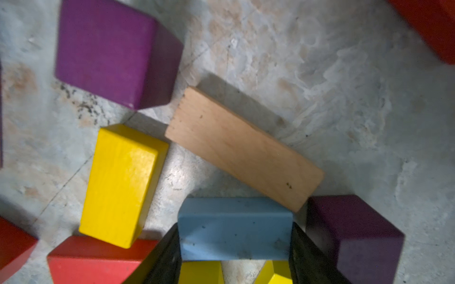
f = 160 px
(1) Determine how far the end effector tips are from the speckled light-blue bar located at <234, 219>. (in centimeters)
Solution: The Euclidean distance from the gripper fingertips to the speckled light-blue bar located at <234, 219> is 2 centimeters.
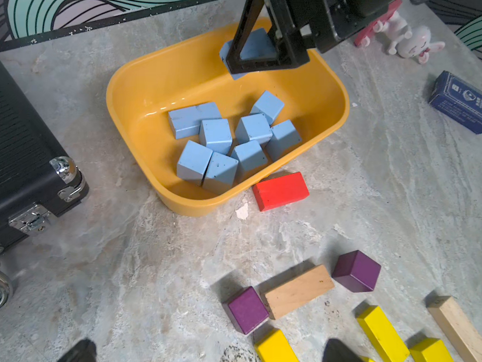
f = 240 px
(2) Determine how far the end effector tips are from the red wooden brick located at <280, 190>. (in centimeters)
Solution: The Euclidean distance from the gripper fingertips to the red wooden brick located at <280, 190> is 21 centimeters.
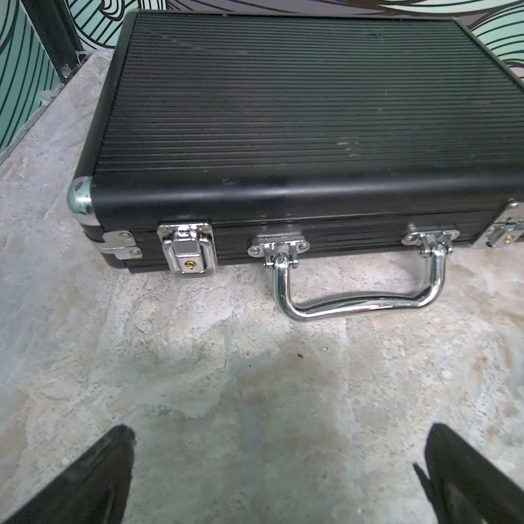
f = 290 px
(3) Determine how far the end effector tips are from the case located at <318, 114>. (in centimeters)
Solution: The Euclidean distance from the gripper fingertips to the case located at <318, 114> is 16 centimeters.
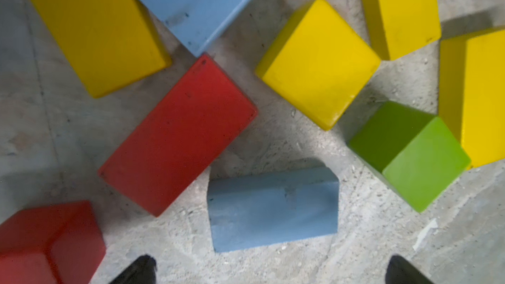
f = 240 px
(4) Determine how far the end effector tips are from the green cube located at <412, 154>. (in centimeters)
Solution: The Euclidean distance from the gripper fingertips to the green cube located at <412, 154> is 7 centimeters.
